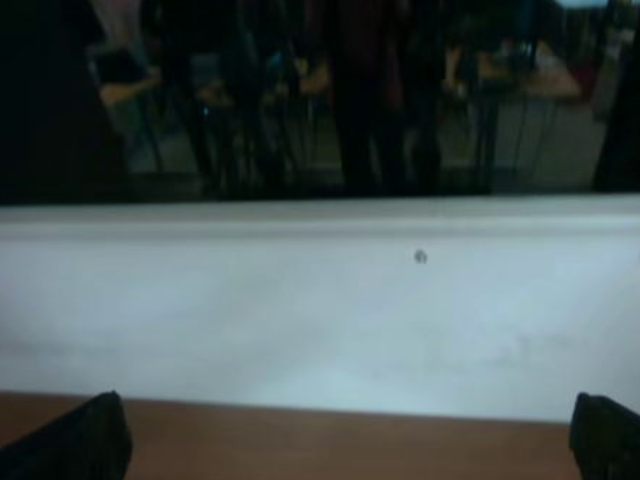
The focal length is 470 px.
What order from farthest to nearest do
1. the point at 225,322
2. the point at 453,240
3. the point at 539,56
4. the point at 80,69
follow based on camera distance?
1. the point at 225,322
2. the point at 80,69
3. the point at 453,240
4. the point at 539,56

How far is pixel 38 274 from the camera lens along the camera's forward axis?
30.82 inches

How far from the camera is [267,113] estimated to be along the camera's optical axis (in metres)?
0.630

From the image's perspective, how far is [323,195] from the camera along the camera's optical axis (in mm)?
676

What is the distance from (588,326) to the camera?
634mm

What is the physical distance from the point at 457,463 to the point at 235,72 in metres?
0.658

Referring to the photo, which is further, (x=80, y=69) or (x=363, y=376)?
(x=363, y=376)

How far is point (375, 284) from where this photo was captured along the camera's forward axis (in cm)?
66.4

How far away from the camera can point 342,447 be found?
76.6 centimetres

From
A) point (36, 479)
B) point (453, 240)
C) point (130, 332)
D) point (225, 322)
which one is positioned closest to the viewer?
point (36, 479)

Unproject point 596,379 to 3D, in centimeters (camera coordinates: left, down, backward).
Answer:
(-42.5, 21.6, -68.4)

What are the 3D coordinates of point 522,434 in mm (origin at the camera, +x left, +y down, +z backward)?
(-332, 319, -737)

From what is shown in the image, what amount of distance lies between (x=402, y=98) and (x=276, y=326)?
0.394 metres

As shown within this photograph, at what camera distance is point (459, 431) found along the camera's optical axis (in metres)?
0.759

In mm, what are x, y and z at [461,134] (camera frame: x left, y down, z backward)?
(-183, -135, -591)

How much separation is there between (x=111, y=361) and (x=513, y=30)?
832mm

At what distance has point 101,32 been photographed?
61.6 centimetres

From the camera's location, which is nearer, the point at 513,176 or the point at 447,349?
the point at 513,176

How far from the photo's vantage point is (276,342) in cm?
76.7

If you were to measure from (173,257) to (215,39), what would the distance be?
311mm

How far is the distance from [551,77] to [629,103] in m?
0.099

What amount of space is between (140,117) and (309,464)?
0.584 m

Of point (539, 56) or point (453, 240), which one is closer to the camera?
point (539, 56)
